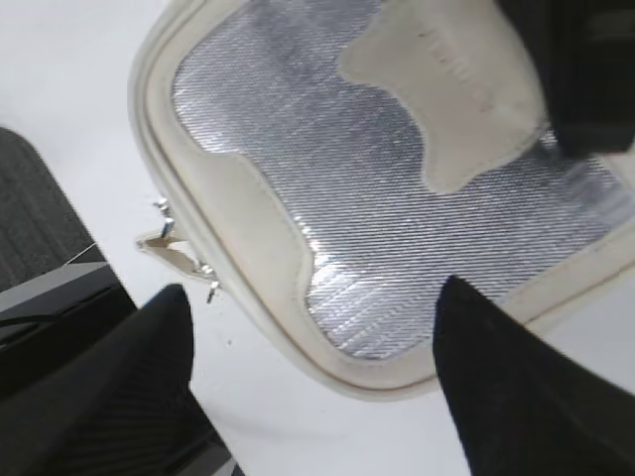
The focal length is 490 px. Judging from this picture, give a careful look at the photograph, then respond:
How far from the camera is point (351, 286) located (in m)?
0.166

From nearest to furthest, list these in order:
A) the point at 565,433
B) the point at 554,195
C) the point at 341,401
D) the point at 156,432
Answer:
the point at 565,433
the point at 156,432
the point at 554,195
the point at 341,401

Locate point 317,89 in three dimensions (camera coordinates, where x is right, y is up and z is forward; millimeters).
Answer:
(-1, 48, 180)

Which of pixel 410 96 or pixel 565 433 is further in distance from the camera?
pixel 410 96

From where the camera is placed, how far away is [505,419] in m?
0.084

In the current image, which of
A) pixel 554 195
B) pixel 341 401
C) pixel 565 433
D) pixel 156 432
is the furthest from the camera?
pixel 341 401

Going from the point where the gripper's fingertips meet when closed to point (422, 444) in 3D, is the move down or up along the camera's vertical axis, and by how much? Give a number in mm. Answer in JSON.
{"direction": "down", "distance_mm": 107}

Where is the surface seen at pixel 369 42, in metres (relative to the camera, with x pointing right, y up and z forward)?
(0.018, 0.066, 0.181)

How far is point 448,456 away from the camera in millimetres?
286

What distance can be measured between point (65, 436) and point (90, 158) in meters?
0.295

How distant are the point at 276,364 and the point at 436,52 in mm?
205

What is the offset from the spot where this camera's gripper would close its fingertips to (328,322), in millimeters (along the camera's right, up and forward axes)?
(4, -9, 44)

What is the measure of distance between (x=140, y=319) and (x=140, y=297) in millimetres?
229

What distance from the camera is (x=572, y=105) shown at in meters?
0.157

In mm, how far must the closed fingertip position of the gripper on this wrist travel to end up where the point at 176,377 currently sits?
34

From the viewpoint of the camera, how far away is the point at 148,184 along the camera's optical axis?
318 millimetres

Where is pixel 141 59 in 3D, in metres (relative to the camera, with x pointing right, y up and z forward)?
(-0.068, 0.061, 0.187)

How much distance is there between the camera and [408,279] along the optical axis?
0.542ft

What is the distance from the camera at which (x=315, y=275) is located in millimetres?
167

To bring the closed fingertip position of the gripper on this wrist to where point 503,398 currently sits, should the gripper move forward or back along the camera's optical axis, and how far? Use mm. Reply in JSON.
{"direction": "back", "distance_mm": 37}

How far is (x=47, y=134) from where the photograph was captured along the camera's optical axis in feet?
1.080

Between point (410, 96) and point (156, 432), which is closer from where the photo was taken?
point (156, 432)

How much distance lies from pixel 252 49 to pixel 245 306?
0.315ft

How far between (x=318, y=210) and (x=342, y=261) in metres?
0.020

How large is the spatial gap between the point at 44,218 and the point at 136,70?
1040 mm

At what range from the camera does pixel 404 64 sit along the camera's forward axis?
0.583 ft

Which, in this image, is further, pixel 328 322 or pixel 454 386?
pixel 328 322
